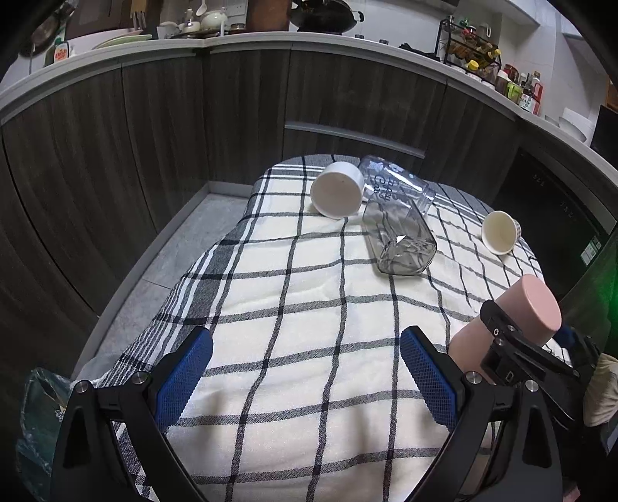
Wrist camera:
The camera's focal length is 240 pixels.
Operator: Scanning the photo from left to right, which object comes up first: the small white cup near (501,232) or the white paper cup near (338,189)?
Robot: The white paper cup
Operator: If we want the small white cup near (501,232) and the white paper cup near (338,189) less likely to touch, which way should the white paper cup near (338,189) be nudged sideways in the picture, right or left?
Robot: Left
